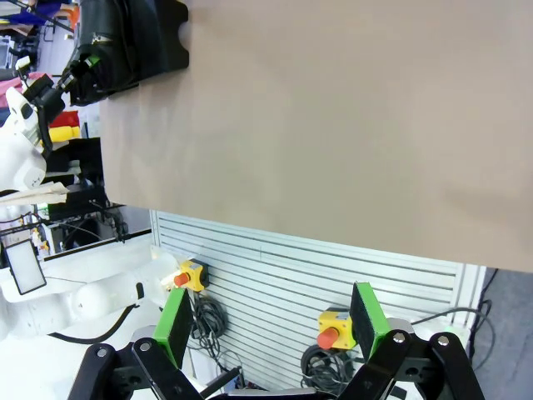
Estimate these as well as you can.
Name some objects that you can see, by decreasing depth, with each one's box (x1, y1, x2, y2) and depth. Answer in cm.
yellow container: [49, 127, 81, 142], 154.0 cm
coiled black cable: [189, 292, 227, 370], 92.1 cm
coiled black cable: [301, 345, 364, 398], 68.3 cm

